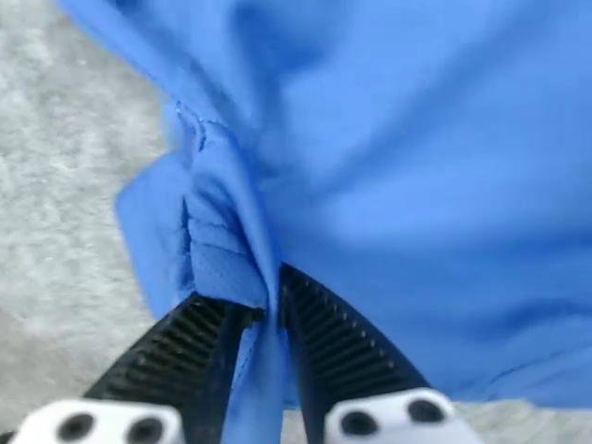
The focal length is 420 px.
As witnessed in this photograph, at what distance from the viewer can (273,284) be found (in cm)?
12.6

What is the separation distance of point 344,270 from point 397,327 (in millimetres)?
30

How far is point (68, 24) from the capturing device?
126 mm

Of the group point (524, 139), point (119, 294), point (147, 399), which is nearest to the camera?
point (147, 399)

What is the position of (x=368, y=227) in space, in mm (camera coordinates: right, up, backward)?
(24, -2, -139)

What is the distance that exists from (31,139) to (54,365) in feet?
0.354

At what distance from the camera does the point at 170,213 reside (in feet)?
0.470

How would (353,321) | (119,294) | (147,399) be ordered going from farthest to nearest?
(119,294), (353,321), (147,399)

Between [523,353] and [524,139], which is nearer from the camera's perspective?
[524,139]

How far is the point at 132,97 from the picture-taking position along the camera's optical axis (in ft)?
0.440

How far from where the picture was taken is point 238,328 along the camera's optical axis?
11.1cm

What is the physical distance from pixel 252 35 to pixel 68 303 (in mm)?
133

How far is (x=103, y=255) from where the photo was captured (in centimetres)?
16.4

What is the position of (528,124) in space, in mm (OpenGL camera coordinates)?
(66, 28, -121)

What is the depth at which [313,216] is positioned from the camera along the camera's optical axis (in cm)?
14.0

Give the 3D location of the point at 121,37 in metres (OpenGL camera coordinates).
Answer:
(-0.048, 0.051, -0.117)

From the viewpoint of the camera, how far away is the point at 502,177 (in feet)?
0.421

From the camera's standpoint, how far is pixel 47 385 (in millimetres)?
201

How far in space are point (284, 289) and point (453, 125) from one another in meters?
0.068

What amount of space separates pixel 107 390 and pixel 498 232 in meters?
0.118

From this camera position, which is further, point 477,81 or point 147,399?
point 477,81

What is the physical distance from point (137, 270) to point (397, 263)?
0.095m

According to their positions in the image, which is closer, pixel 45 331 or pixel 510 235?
pixel 510 235
